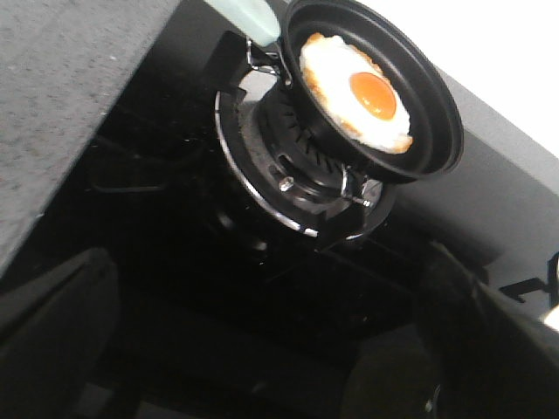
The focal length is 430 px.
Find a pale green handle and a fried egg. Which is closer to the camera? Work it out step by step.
Pale green handle: pixel (253, 17), depth ≈ 23.1 cm
Fried egg: pixel (352, 89), depth ≈ 30.9 cm
Comparison: 23.1 < 30.9
Closer to the camera: pale green handle
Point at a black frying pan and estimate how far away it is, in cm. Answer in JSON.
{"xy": [433, 154], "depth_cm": 34.0}
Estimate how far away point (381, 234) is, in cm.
36.8
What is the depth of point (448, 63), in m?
0.590
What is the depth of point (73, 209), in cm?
23.7
